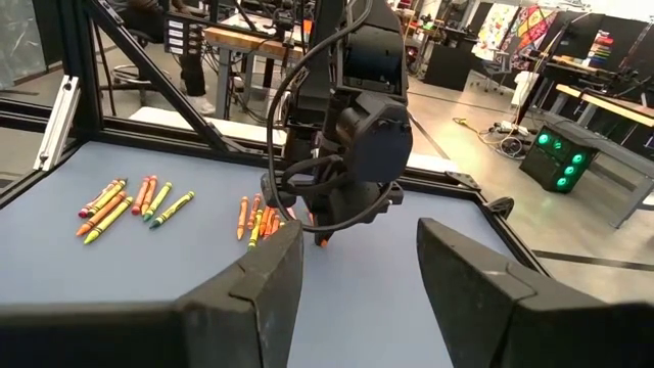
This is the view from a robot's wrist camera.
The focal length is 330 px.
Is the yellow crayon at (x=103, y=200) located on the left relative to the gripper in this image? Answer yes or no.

yes

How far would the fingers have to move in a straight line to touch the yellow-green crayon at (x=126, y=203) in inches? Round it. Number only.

17

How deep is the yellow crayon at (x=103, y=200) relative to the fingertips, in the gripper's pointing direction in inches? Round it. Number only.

12

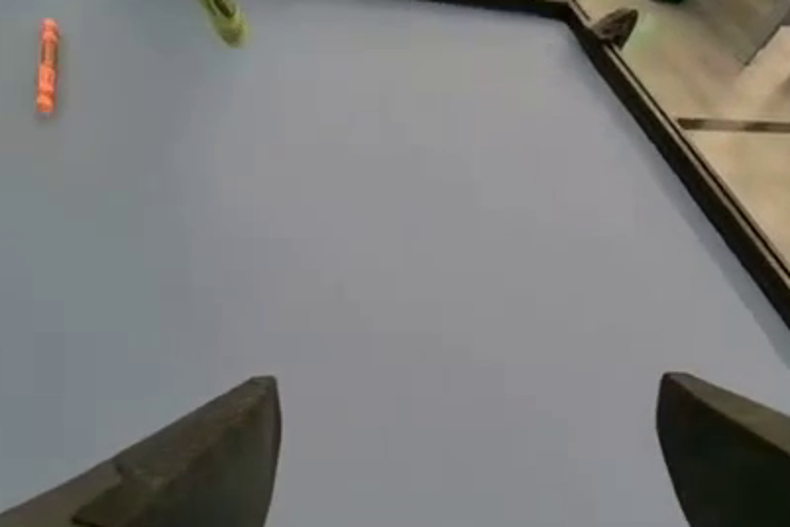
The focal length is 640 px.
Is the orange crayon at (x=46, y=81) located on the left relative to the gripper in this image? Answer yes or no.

yes

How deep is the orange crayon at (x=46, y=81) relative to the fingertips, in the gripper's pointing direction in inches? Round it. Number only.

11

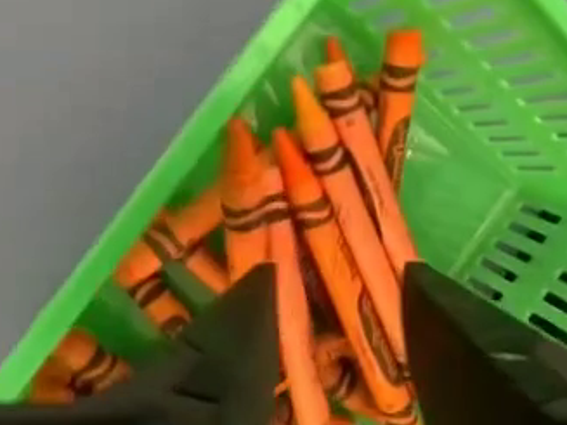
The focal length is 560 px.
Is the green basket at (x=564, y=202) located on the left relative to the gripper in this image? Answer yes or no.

no

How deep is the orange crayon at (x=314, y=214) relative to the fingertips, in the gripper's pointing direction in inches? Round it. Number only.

1

